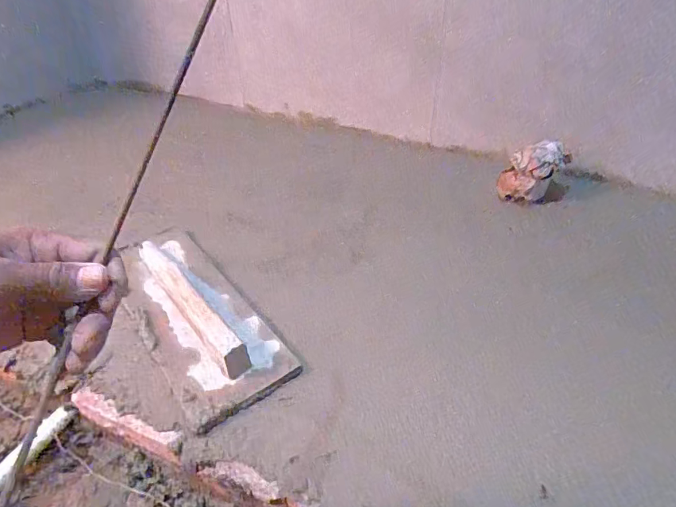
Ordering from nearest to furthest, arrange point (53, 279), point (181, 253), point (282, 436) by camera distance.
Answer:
point (53, 279) → point (282, 436) → point (181, 253)

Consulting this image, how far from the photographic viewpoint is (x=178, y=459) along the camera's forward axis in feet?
1.967

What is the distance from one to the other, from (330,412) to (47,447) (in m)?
0.411

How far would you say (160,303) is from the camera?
2.548ft

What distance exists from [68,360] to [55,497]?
1.650ft

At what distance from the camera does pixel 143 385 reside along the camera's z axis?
65.9cm

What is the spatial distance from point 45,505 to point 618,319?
0.877m

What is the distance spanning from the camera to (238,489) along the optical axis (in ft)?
1.853

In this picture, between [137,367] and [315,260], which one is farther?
[315,260]

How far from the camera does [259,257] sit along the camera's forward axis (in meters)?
0.953

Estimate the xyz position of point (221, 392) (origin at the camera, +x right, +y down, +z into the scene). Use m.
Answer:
(-0.163, 0.195, 0.634)

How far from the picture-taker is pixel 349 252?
94.5 cm

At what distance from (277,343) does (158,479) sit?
244mm

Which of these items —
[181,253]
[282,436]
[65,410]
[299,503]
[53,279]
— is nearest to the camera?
[53,279]

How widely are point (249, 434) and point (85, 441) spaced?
0.267m

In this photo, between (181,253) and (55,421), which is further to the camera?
(181,253)

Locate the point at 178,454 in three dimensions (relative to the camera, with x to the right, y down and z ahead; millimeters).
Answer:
(-211, 266, 599)

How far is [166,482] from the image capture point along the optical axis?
626 mm

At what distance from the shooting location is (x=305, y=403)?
0.641 meters

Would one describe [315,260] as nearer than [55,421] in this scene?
No

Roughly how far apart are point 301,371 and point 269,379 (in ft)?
0.171

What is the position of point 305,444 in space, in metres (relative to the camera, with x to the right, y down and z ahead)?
(-0.042, 0.251, 0.593)

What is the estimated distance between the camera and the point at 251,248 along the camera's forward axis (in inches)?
37.44
